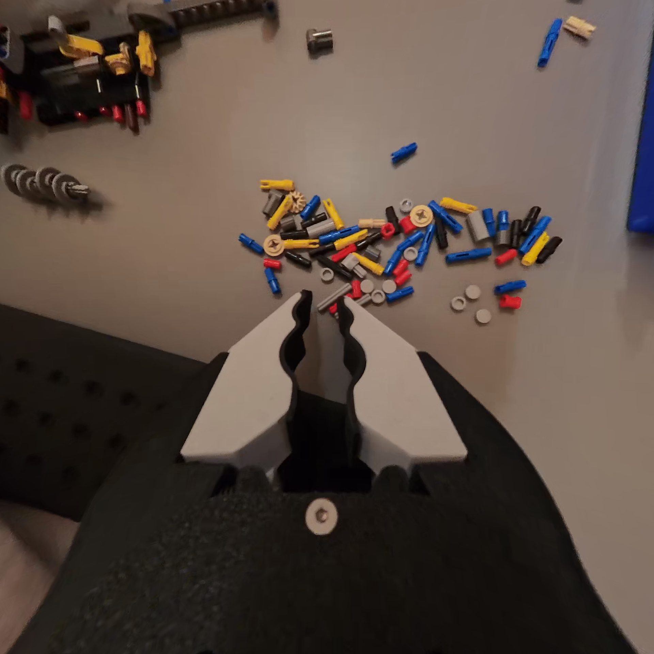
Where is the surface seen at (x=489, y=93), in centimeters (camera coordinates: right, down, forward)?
(9.6, -13.8, 16.2)

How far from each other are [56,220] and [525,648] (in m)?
0.269

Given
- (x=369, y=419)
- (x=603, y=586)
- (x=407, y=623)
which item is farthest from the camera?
(x=603, y=586)

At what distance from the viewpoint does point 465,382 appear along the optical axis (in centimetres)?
15.7

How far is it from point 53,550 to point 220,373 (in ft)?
0.538

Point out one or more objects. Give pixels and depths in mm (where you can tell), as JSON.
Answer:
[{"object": "loose blue pin", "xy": [404, 153], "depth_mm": 160}, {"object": "thin grey axle", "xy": [332, 296]}]

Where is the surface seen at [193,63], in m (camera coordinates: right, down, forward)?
(-0.085, -0.169, 0.175)

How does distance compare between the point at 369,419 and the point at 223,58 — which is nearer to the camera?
the point at 369,419

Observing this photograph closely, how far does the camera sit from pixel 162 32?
171 millimetres

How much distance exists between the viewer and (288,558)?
4.4 centimetres

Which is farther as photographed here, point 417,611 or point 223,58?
point 223,58

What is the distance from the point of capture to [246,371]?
8.7 centimetres

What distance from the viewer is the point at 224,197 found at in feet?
0.560

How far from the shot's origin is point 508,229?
158 mm

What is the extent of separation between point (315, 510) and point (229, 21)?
26.6 centimetres

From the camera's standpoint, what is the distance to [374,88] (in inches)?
6.57

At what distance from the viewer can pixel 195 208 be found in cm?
17.2

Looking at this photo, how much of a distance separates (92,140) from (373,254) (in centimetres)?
19.6
